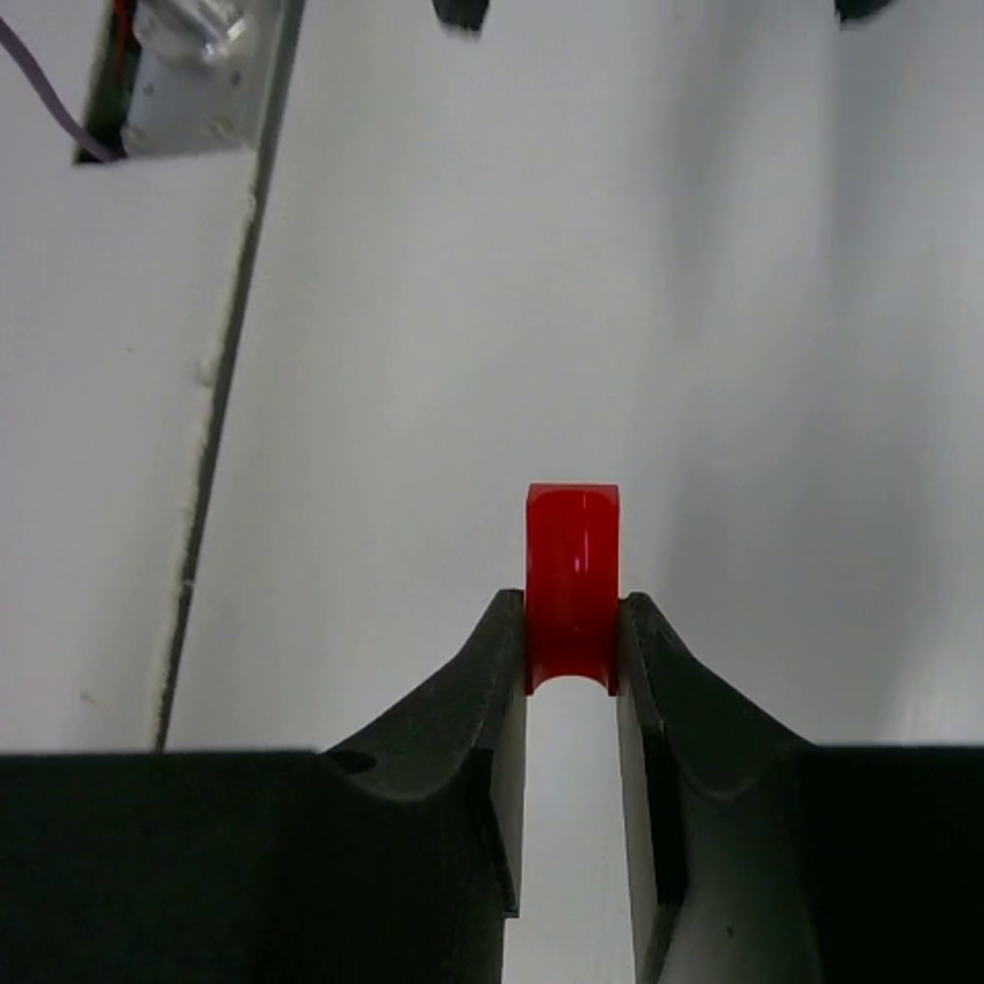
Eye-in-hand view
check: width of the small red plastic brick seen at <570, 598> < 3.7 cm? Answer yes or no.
yes

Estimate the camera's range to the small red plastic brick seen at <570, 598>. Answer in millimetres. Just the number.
137

